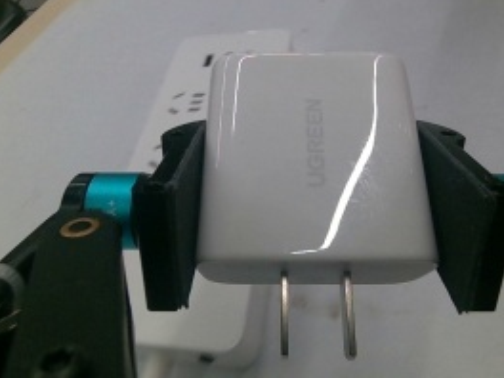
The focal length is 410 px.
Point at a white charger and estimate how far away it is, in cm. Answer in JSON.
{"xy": [317, 212], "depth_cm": 8.6}
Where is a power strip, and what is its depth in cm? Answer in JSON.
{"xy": [210, 335], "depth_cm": 17.1}
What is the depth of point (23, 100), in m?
0.36
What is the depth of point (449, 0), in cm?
32.9
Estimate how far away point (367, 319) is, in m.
0.19
